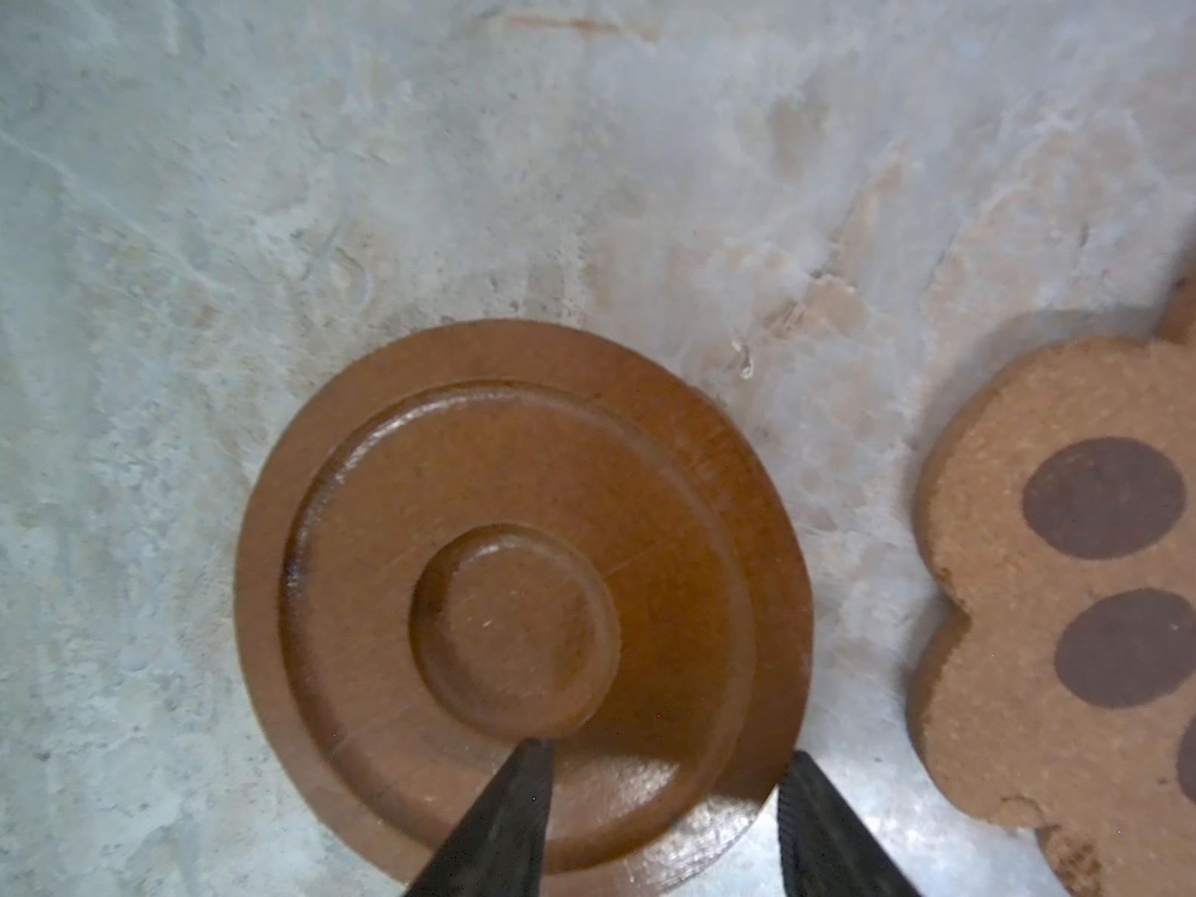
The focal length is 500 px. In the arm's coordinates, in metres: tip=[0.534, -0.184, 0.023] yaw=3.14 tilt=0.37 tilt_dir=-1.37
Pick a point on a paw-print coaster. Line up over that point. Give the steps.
Paw-print coaster: pixel (1160, 695)
Going straight down, the gripper lands at: (660, 756)
Gap right in the picture: about 0.089 m
Gap up in the picture: about 0.015 m
Picture right, in the arm's axes = (cos(yaw), sin(yaw)) = (cos(3.14), sin(3.14)) = (-1.000, 0.002)
Picture up, in the arm's axes = (-sin(yaw), cos(yaw)) = (-0.002, -1.000)
Move = gap right * picture right + gap up * picture up = 0.089 * (-1.000, 0.002) + 0.015 * (-0.002, -1.000) = (-0.089, -0.015) m
Goal = tip + move = (0.534, -0.184) + (-0.089, -0.015) = (0.445, -0.199) m
Length of the move = sqrt((-0.089)^2 + (-0.015)^2) = 0.090 m
Lined up to begin with (within 0.02 m)? 0.090 >= 0.02, so no
